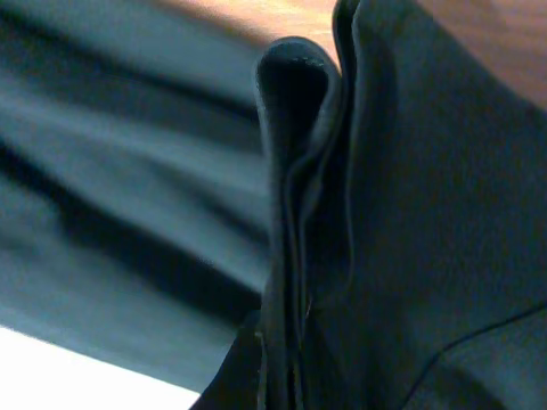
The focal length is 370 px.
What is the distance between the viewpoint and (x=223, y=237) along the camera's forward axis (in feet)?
0.559

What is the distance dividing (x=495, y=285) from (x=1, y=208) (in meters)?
0.232

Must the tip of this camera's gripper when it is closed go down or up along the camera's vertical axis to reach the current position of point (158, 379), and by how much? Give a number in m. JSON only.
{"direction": "down", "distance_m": 0.060}

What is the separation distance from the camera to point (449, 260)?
0.520ft

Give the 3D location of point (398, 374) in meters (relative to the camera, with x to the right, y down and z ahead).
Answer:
(0.059, 0.079, 0.171)

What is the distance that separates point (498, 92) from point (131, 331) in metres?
0.201

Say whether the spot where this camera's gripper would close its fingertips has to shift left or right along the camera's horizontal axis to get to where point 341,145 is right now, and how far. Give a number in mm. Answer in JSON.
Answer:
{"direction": "right", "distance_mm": 26}

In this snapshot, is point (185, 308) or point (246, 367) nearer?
point (246, 367)

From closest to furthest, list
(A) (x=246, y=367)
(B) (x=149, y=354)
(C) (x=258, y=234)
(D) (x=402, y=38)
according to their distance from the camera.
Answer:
(A) (x=246, y=367) < (D) (x=402, y=38) < (C) (x=258, y=234) < (B) (x=149, y=354)

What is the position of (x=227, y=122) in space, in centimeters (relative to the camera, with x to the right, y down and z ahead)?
(-2.0, -3.6, 16.2)

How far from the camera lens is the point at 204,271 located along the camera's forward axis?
0.587 ft

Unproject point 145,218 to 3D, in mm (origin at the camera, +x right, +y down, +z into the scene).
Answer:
(-61, 6, 177)

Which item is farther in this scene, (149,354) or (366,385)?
(149,354)

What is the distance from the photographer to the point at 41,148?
176 millimetres

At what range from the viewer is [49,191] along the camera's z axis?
179 mm

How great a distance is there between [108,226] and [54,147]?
0.145ft

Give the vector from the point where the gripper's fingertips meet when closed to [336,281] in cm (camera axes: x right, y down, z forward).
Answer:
(2.6, 0.0, 6.9)

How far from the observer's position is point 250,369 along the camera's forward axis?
0.065 meters

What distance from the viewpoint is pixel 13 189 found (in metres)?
0.180

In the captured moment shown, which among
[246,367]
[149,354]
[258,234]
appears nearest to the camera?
[246,367]

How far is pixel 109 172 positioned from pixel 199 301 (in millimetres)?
74

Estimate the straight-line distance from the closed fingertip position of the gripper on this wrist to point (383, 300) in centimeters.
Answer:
8.5

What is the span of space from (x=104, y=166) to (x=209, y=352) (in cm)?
10.4

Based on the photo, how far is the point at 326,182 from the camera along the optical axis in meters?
0.155

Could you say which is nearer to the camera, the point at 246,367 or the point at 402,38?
the point at 246,367

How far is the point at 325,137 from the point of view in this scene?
0.488 feet

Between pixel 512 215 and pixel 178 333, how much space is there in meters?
0.163
